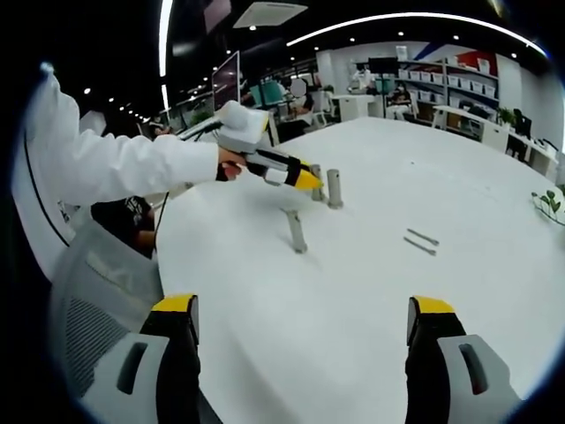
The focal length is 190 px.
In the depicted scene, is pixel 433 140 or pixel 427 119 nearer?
pixel 433 140

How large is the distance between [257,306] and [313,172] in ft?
0.73

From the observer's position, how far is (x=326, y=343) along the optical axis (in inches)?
5.84

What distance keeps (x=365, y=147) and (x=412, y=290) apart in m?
0.47

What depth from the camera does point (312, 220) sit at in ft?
0.97

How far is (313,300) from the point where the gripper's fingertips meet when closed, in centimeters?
7.2

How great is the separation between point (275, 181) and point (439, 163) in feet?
1.43

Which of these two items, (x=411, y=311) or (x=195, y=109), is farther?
(x=195, y=109)

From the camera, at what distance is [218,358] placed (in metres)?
0.14

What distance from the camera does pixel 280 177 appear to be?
11.20 inches

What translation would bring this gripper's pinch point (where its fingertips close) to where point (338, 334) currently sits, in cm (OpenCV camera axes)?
(3.9, 5.2, 2.8)

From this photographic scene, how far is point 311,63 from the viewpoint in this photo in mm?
4147

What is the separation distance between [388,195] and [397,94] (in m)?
4.56

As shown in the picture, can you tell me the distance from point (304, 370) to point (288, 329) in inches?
1.87

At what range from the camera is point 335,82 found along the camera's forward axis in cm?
424.2

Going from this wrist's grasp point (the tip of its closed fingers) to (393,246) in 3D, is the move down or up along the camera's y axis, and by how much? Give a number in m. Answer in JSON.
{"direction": "up", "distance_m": 0.023}

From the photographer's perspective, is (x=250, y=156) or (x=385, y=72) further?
(x=385, y=72)

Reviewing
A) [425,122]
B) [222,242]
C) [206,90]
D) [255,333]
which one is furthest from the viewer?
[206,90]

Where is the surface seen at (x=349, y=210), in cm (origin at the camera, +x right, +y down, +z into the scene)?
(9.1, -1.0, 29.9)

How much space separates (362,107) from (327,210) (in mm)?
3405

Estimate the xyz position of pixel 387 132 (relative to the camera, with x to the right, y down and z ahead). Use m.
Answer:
(0.379, -0.337, 0.636)

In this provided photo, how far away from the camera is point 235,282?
227 mm

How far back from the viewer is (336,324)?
16.2 centimetres

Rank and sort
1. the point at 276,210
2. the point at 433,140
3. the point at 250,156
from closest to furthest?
the point at 250,156 → the point at 276,210 → the point at 433,140

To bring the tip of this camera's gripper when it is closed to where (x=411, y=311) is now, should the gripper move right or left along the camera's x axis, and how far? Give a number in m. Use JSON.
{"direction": "right", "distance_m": 0.063}

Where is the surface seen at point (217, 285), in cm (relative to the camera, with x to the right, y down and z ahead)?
(-10.1, 9.2, 22.6)

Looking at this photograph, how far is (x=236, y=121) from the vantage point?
0.23 m
